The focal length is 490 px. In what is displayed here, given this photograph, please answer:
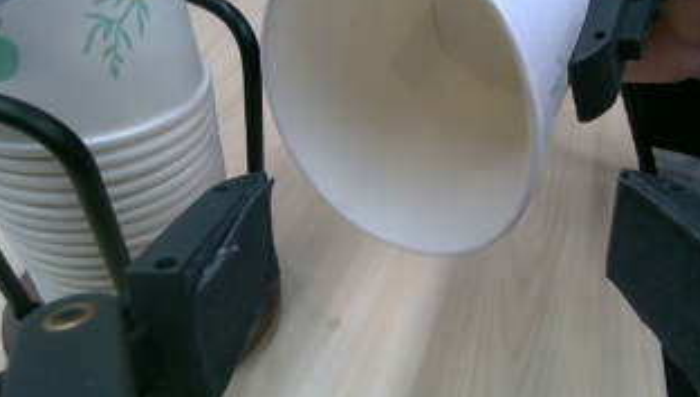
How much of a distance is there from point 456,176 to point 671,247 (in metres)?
0.07

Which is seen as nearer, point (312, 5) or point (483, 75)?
point (312, 5)

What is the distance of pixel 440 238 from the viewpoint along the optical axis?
0.391ft

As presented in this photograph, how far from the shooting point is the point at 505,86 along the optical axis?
0.499ft

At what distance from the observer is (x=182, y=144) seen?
5.92 inches

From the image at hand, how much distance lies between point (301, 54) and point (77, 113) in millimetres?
58

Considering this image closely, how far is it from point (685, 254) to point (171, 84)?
129mm

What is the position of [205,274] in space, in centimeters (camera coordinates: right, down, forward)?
(-2.1, 1.1, 7.5)

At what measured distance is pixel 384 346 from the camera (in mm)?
220

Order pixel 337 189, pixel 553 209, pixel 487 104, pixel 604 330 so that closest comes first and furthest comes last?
pixel 337 189, pixel 487 104, pixel 604 330, pixel 553 209

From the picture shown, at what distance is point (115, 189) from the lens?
0.14 meters

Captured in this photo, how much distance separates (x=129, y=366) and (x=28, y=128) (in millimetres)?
76

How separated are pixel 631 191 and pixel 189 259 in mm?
75

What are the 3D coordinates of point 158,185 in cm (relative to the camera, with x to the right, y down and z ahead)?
(-5.6, -0.4, 14.9)

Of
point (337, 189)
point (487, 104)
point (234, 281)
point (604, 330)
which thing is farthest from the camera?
point (604, 330)

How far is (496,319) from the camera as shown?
235 mm

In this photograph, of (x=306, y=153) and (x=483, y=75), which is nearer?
(x=306, y=153)

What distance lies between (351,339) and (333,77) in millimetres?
132

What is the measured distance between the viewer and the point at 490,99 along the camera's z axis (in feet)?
0.50

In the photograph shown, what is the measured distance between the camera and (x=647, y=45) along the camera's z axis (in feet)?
0.76

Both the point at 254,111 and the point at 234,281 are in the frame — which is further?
the point at 254,111

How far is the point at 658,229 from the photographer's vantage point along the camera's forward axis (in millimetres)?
76

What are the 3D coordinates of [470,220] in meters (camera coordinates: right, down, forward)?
(0.029, 0.005, 0.117)
